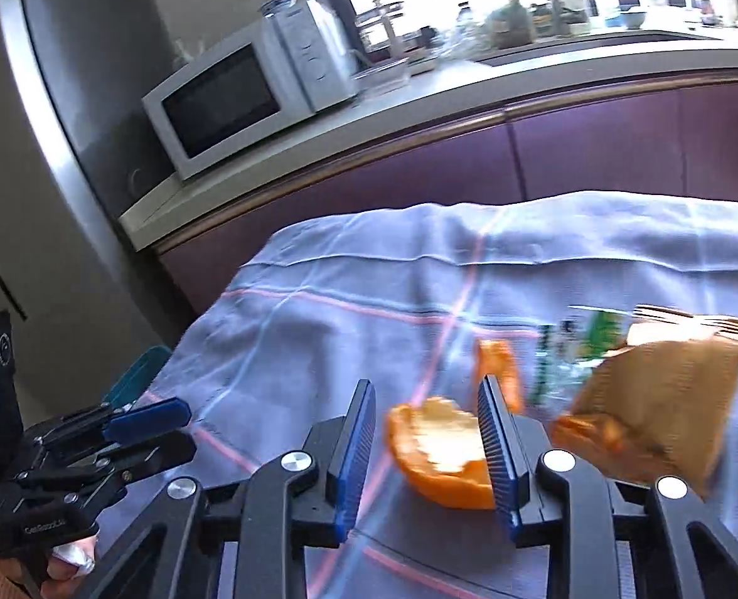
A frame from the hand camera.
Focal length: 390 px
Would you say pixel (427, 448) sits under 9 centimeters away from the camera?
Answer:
No
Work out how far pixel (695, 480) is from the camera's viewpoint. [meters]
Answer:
0.103 meters
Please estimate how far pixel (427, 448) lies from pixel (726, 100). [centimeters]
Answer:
83.1 centimeters
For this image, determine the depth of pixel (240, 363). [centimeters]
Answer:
31.9 centimeters
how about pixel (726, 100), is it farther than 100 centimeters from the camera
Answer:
No
